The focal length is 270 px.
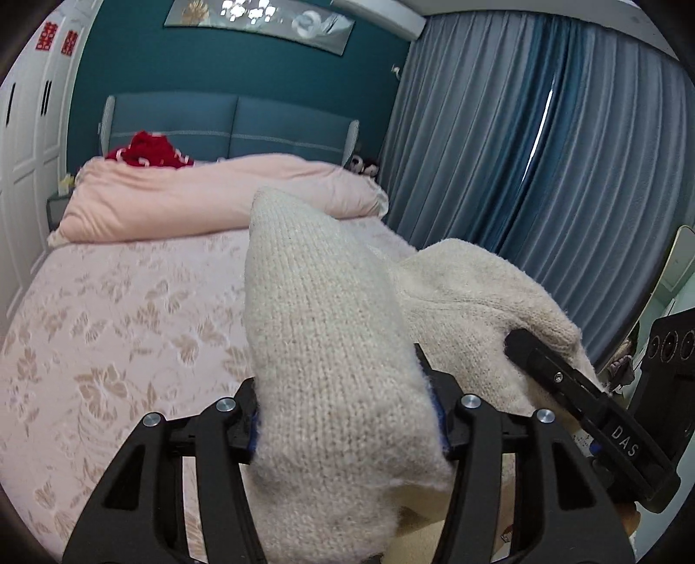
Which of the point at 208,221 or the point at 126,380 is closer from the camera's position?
the point at 126,380

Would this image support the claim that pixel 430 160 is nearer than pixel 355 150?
Yes

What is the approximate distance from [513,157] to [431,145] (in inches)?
27.63

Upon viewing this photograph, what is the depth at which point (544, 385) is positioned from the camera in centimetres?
10.8

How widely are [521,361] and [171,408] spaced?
54.2 cm

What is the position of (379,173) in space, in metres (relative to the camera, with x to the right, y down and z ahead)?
(0.310, -1.022, 2.361)

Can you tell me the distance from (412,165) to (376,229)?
82.8 cm

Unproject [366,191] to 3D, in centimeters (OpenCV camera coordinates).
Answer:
(12.6, -56.9, 162.5)

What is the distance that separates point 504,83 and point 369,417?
1963 millimetres

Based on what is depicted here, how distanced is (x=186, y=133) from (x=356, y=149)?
4.751ft

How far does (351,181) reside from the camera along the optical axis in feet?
5.250

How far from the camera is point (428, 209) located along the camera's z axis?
1.870 meters

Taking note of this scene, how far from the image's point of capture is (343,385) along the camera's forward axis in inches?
2.68

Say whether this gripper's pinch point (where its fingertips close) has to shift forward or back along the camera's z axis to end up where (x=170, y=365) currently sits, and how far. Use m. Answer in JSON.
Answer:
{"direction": "forward", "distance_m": 0.332}

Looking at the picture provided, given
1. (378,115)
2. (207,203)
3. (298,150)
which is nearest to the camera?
(207,203)

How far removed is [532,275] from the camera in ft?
4.022

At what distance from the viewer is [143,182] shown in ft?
2.785

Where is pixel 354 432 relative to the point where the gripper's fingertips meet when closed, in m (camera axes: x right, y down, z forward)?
(0.002, 0.004, -0.070)

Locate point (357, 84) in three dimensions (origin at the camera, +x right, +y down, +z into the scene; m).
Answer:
(0.091, -1.660, 1.800)

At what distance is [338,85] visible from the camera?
68.19 inches

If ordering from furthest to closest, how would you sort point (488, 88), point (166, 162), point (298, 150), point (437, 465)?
point (298, 150) → point (488, 88) → point (166, 162) → point (437, 465)

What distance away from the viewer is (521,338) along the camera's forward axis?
4.79 inches

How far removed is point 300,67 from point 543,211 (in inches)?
75.25

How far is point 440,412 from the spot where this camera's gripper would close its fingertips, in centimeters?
6.5

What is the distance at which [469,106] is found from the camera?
140.4 cm

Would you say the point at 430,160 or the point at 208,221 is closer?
the point at 208,221

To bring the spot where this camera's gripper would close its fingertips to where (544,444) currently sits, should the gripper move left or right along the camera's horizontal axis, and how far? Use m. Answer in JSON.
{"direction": "right", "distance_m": 0.055}
